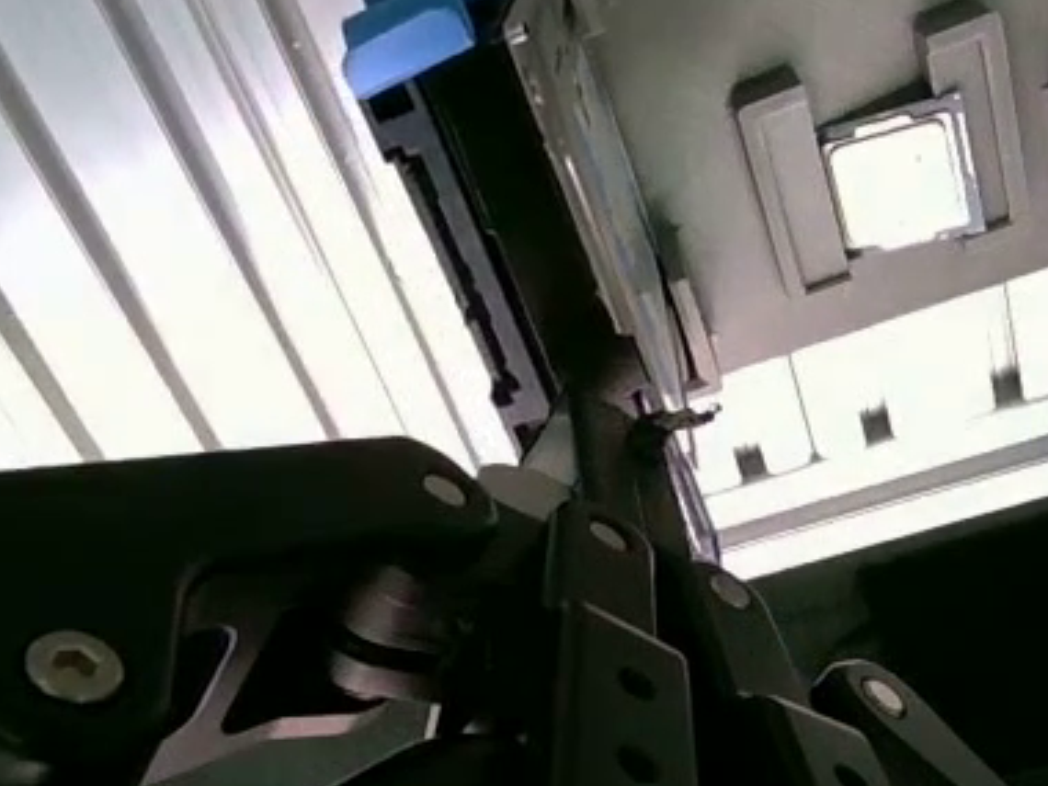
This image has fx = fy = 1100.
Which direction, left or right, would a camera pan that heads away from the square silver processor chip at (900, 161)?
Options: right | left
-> left
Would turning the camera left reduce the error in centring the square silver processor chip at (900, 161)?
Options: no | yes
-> no
